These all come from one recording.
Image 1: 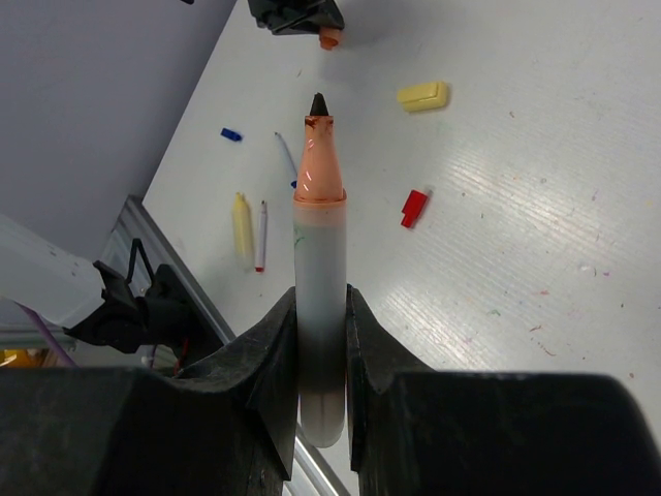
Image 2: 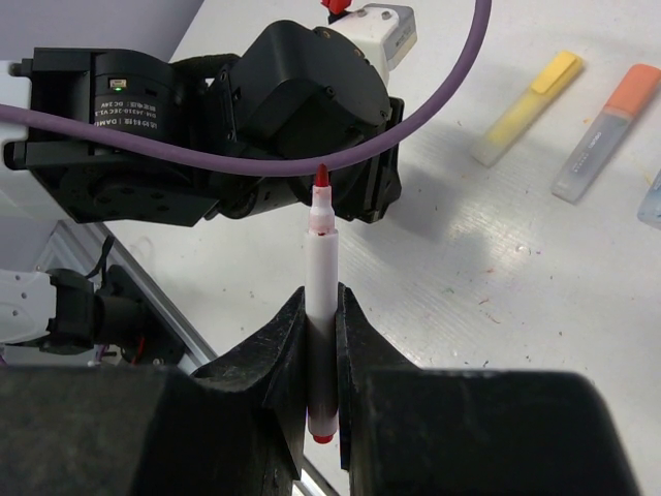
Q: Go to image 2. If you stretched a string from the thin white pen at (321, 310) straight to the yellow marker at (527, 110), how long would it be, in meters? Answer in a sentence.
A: The estimated distance from the yellow marker at (527, 110) to the thin white pen at (321, 310) is 0.332 m.
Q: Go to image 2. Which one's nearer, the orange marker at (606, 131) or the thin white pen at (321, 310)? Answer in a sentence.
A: For the orange marker at (606, 131) versus the thin white pen at (321, 310), closer to the camera is the thin white pen.
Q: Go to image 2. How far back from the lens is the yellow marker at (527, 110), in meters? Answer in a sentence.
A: Relative to the camera, the yellow marker at (527, 110) sits at a depth of 0.360 m.
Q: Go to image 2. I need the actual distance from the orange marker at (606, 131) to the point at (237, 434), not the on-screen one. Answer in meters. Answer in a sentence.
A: The Euclidean distance from the orange marker at (606, 131) to the point at (237, 434) measures 0.374 m.
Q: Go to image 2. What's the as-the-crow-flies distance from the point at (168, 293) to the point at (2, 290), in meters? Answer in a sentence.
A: Taking depth into account, the point at (168, 293) and the point at (2, 290) are 0.195 m apart.
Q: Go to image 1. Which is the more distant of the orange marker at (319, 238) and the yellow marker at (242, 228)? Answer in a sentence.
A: Of the pair the orange marker at (319, 238) and the yellow marker at (242, 228), the one farther out is the yellow marker.
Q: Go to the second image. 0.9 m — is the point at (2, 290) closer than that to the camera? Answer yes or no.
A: Yes.
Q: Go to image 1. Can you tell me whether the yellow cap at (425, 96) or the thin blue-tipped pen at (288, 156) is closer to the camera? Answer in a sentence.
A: Weighing the yellow cap at (425, 96) against the thin blue-tipped pen at (288, 156) for camera distance, the nearer is the yellow cap.
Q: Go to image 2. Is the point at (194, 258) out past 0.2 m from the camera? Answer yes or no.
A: Yes.
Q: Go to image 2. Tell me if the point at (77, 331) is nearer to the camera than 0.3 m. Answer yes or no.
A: No.
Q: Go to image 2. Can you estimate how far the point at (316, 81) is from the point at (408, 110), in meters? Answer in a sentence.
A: From the point at (408, 110) to the point at (316, 81) it is 0.272 m.
